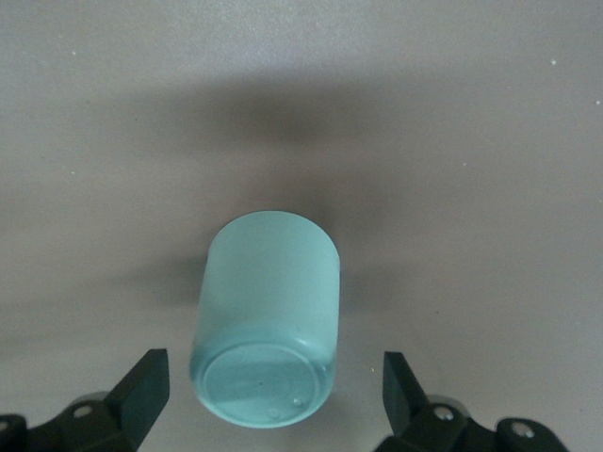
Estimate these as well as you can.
[request] Euclidean distance, fingertips → the cup near (268, 311)?
[reply] ~4.3 cm
